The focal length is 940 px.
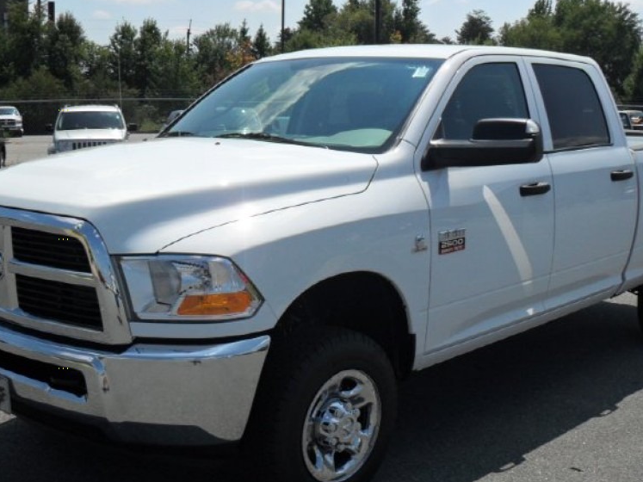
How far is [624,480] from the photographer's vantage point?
428 cm

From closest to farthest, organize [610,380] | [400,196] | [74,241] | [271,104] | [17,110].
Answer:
[74,241] → [400,196] → [271,104] → [610,380] → [17,110]

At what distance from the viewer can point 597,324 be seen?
7.42 meters

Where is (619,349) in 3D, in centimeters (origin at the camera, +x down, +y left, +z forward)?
(77, -211, 665)

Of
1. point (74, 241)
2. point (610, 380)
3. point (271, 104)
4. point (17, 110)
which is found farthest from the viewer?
point (17, 110)

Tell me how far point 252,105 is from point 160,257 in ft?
6.05

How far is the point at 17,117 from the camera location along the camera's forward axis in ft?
169

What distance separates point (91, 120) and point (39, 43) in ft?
182

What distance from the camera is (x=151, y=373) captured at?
10.8 feet

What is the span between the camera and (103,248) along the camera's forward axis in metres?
3.37

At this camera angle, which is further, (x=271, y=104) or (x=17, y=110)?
(x=17, y=110)

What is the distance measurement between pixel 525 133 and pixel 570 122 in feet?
4.49

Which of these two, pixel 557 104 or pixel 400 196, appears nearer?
pixel 400 196

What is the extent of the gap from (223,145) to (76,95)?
2318 inches

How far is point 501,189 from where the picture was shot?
184 inches

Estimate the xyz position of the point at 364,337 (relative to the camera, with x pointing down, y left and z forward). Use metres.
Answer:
(0.40, -0.18, 3.91)

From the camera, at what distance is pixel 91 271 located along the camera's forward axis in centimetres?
338

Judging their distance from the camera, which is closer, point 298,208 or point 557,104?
point 298,208

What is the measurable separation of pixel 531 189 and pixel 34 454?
281 cm

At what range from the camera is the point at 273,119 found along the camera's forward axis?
4806 mm

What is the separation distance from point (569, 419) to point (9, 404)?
2.99 m

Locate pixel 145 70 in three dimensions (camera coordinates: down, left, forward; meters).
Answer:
(-13.94, 14.34, 77.39)

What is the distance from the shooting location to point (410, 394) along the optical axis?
5.65m
